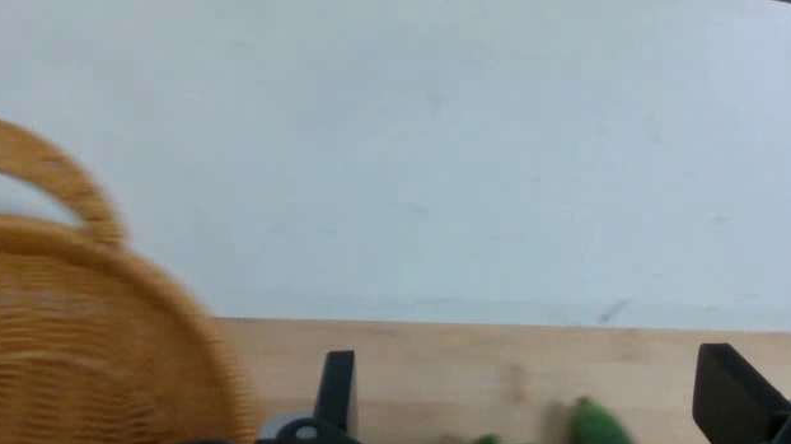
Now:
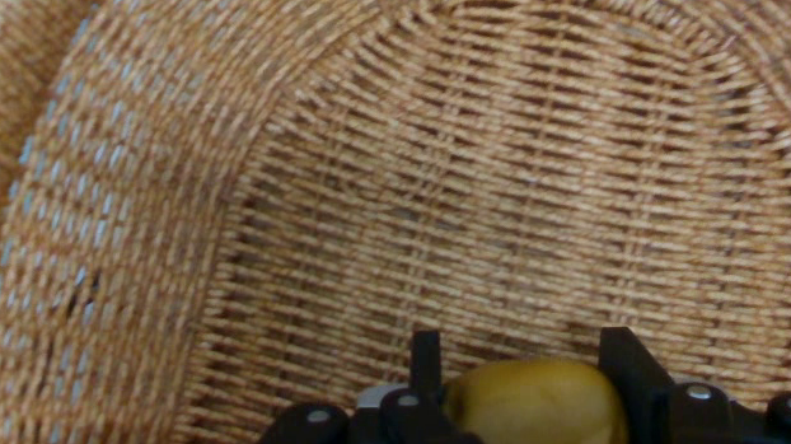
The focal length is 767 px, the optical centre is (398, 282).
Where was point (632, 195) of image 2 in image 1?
out of view
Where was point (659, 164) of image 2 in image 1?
out of view
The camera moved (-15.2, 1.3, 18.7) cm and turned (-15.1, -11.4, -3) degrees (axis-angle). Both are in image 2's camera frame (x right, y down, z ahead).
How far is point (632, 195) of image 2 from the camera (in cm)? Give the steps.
In image 1: out of view, so can't triangulate
Estimated depth: about 22.1 cm
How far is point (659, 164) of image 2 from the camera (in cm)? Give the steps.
In image 1: out of view, so can't triangulate
Estimated depth: about 22.1 cm
